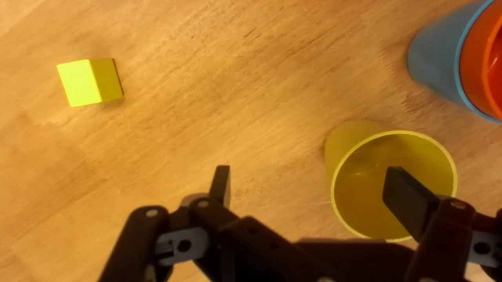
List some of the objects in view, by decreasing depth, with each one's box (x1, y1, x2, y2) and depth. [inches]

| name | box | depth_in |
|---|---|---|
| yellow cup | [325, 121, 457, 242] | 10.2 |
| yellow cube | [57, 59, 123, 107] | 9.0 |
| blue cup | [408, 0, 500, 123] | 7.0 |
| orange cup | [460, 0, 502, 120] | 5.3 |

